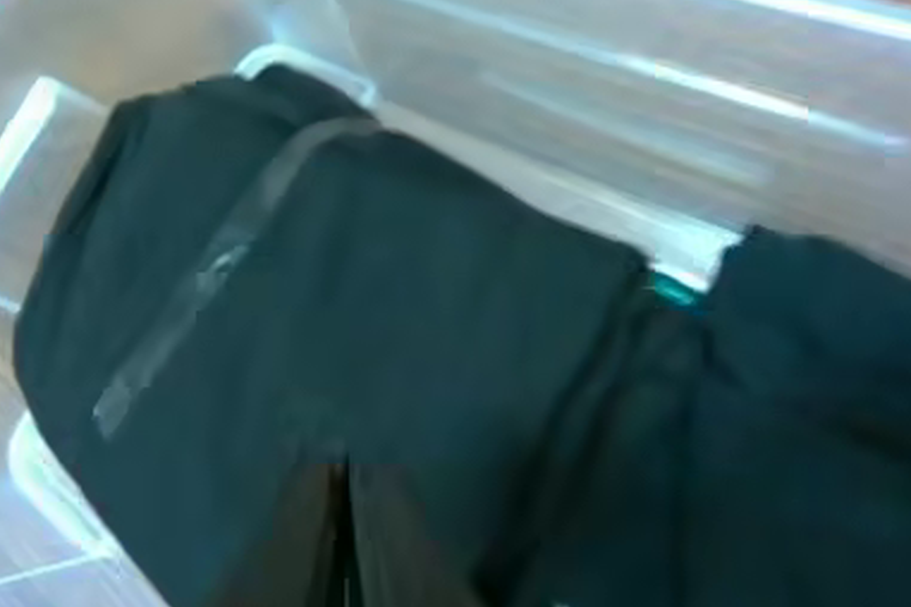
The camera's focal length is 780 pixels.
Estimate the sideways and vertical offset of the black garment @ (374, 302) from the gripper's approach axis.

0.8 centimeters right, then 4.8 centimeters down

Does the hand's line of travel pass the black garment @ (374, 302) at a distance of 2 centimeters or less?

nope

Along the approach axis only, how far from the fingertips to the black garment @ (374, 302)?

12.0 centimeters

